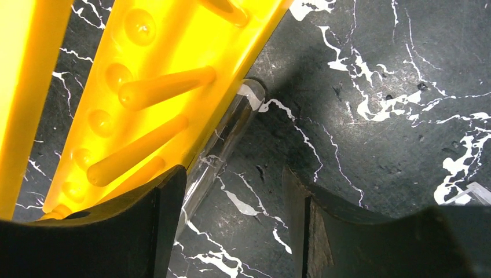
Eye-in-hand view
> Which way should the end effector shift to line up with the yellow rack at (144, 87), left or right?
Left
